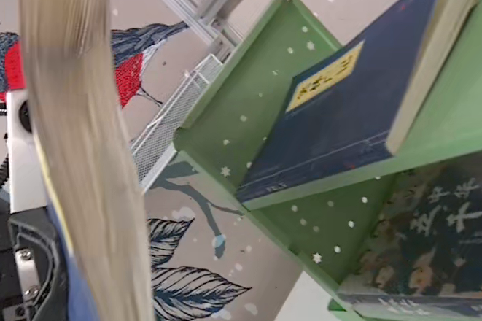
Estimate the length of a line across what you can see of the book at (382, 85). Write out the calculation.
Real span ≈ 20.0 cm
Edge pixels: (238, 197), (465, 22)
Apparent span = √((465 - 238)² + (197 - 22)²) = 287 px
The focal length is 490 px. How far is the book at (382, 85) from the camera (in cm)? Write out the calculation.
Distance from the camera = focal length · real span / apparent span = 490 · 20.0 / 287 = 34.1 cm
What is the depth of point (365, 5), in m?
0.732
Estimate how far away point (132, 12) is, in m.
0.911
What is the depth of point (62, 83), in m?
0.181
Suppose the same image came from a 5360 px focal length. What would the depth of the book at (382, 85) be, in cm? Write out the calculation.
Distance from the camera = focal length · real span / apparent span = 5360 · 20.0 / 287 = 373.5 cm
